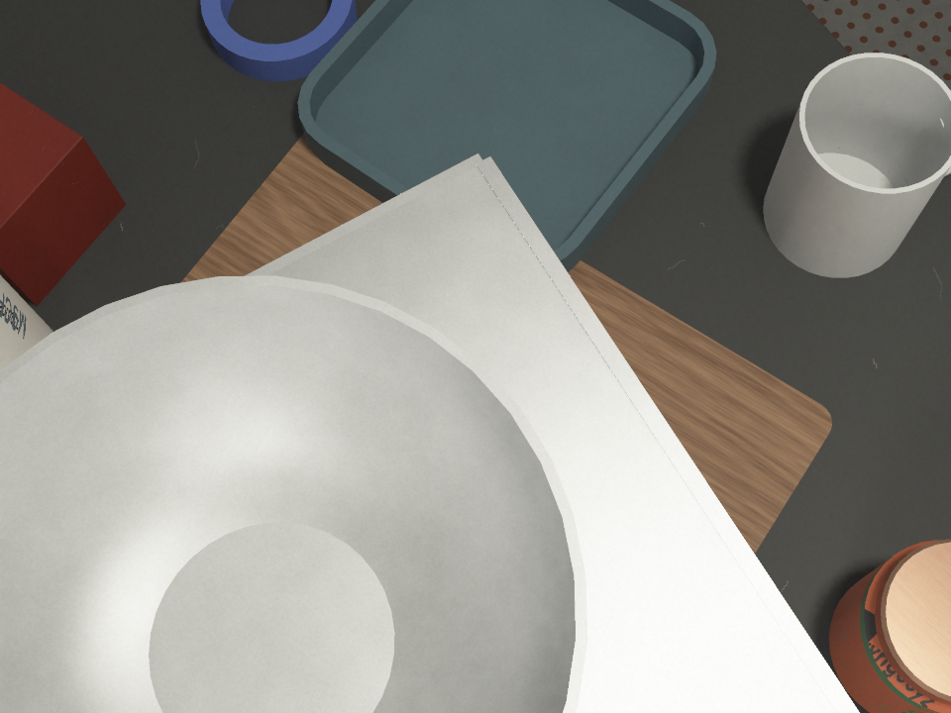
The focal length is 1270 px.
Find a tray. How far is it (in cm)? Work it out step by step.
Position in the image: (512, 100)
Edges: (345, 34), (662, 152)
Size in pixels = sqrt((662 - 345)**2 + (152 - 34)**2) = 338 px
Real size ~ 22.2 cm
Depth = focal length * real size / size in pixels = 1270 * 22.2 / 338 = 83.4 cm
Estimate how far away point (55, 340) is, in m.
0.349
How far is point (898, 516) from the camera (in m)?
0.738
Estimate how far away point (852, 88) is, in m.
0.746
